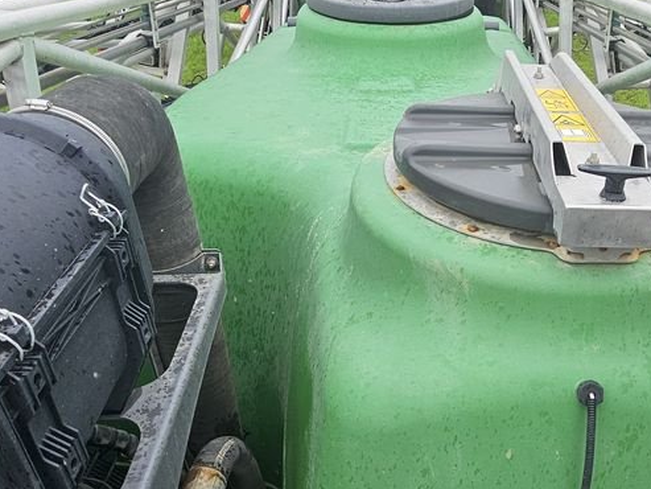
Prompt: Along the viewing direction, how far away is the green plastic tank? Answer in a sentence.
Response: The scene depth at the green plastic tank is 1.27 m.

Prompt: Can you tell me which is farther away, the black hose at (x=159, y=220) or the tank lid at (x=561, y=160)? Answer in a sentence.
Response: Of the black hose at (x=159, y=220) and the tank lid at (x=561, y=160), the one farther from the camera is the black hose.

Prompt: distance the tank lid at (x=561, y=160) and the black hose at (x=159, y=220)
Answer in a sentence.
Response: Measured point to point, the tank lid at (x=561, y=160) and the black hose at (x=159, y=220) are 0.68 m apart.

